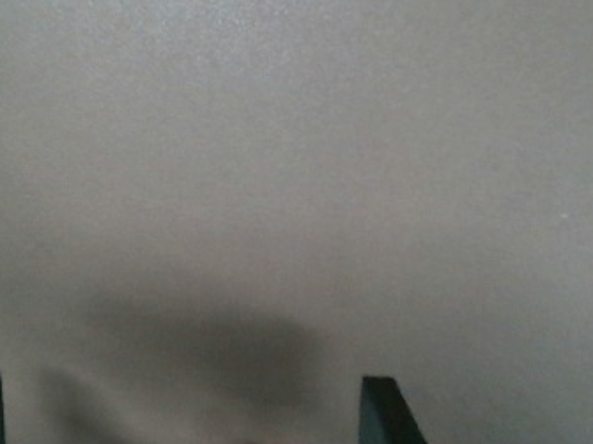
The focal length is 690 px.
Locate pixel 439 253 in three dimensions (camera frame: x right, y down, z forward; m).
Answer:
(0.034, 0.007, 0.172)

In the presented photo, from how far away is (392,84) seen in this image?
167 millimetres

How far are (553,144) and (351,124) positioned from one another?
48mm

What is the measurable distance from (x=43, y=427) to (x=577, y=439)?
0.13m

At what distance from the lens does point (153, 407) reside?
0.18 m

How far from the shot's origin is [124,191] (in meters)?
0.17

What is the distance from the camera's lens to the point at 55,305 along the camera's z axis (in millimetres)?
173

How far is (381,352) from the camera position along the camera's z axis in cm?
17.5

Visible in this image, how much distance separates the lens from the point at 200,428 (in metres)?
0.18

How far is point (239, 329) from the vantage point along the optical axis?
174mm

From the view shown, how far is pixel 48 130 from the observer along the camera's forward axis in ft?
0.55

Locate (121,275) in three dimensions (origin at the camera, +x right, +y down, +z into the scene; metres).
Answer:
(-0.044, 0.013, 0.172)

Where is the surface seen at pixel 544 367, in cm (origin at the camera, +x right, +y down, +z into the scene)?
(5.9, 3.4, 17.5)

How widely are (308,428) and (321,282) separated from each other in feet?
0.12

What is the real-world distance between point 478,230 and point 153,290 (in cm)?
8.1

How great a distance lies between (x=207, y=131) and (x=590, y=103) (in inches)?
3.62

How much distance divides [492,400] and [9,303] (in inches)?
4.84

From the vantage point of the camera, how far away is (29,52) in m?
0.17
